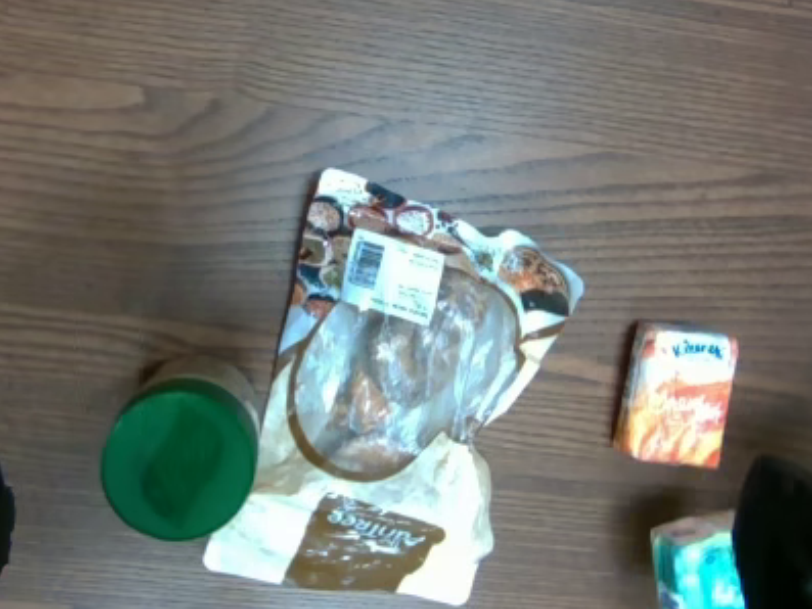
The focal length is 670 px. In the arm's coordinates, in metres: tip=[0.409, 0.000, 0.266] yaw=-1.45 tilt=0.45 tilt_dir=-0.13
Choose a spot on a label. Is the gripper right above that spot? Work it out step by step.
Label: pixel (391, 268)
Going straight down, the gripper lands at: (278, 313)
Gap right in the image: about 0.057 m
Gap up in the image: about 0.026 m
Image right, in the arm's axes = (cos(yaw), sin(yaw)) = (cos(-1.45), sin(-1.45)) = (0.121, -0.993)
Image up, in the arm's axes = (-sin(yaw), cos(yaw)) = (0.993, 0.121)
Move = gap right * image right + gap up * image up = 0.057 * (0.121, -0.993) + 0.026 * (0.993, 0.121) = (0.033, -0.053) m
Goal = tip + move = (0.409, 0.000) + (0.033, -0.053) = (0.442, -0.053) m
Length of the move = sqrt(0.033^2 + (-0.053)^2) = 0.062 m
Lined up (within 0.02 m)? 0.062 >= 0.02, so no
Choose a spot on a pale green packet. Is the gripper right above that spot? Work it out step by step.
Pale green packet: pixel (688, 589)
Going straight down, the gripper lands at: (278, 313)
Gap right in the image: about 0.215 m
Gap up in the image: about -0.141 m
Image right, in the arm's axes = (cos(yaw), sin(yaw)) = (cos(-1.45), sin(-1.45)) = (0.121, -0.993)
Image up, in the arm's axes = (-sin(yaw), cos(yaw)) = (0.993, 0.121)
Move = gap right * image right + gap up * image up = 0.215 * (0.121, -0.993) + (-0.141) * (0.993, 0.121) = (-0.114, -0.231) m
Goal = tip + move = (0.409, 0.000) + (-0.114, -0.231) = (0.295, -0.231) m
Length of the move = sqrt((-0.114)^2 + (-0.231)^2) = 0.258 m
Lined up (within 0.02 m)? 0.258 >= 0.02, so no
